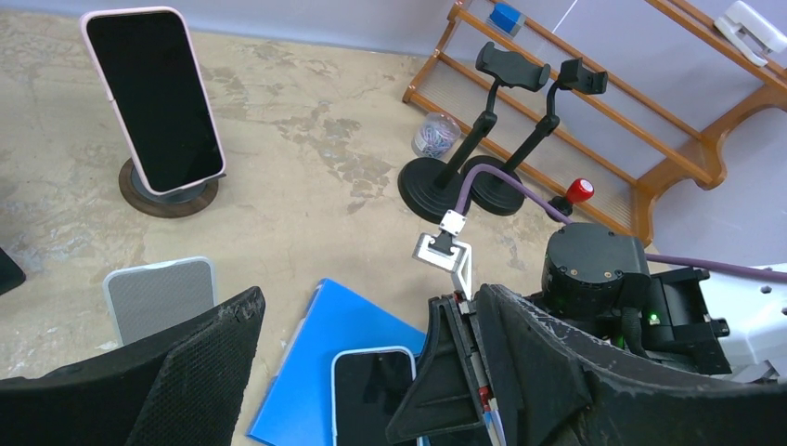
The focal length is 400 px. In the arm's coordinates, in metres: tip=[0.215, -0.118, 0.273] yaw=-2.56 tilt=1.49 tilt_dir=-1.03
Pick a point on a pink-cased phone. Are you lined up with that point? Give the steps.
Pink-cased phone: at (152, 98)
Where the gripper would land if it went straight down: (279, 423)
Error right in the image ≈ -0.159 m
Error up in the image ≈ 0.217 m
Image right, in the arm's axes = (cos(yaw), sin(yaw)) = (cos(-2.56), sin(-2.56)) = (-0.836, -0.549)
Image up, in the arm's axes = (-sin(yaw), cos(yaw)) = (0.549, -0.836)
Move = error right × image right + error up × image up = -0.159 × (-0.836, -0.549) + 0.217 × (0.549, -0.836) = (0.252, -0.094) m
Goal = tip + move = (0.215, -0.118) + (0.252, -0.094) = (0.467, -0.212) m
Distance to move = √(0.252² + (-0.094)²) = 0.269 m
Lined up (within 0.02 m)? 0.269 ≥ 0.02, so no
